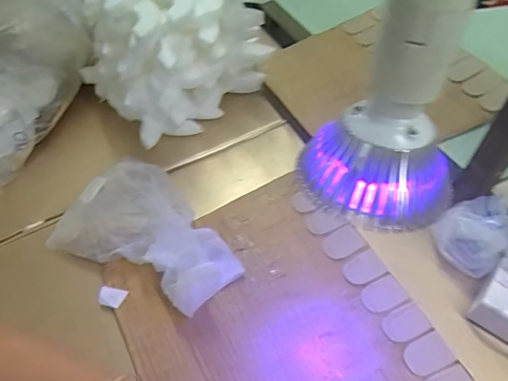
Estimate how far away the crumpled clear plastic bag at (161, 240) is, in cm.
49.5
